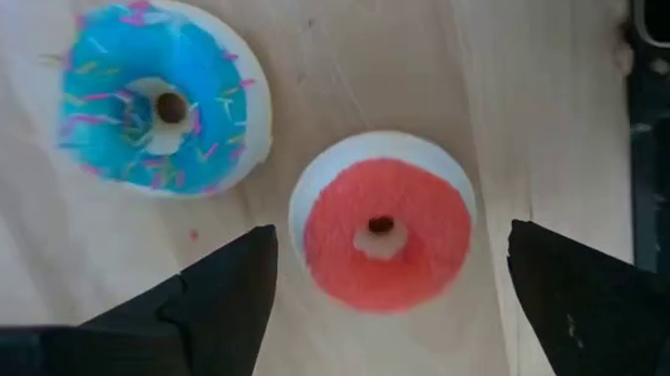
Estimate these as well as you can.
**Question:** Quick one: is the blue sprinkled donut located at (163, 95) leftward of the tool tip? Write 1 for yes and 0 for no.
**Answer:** 1

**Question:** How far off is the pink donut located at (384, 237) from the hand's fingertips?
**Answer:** 0.2 centimeters away.

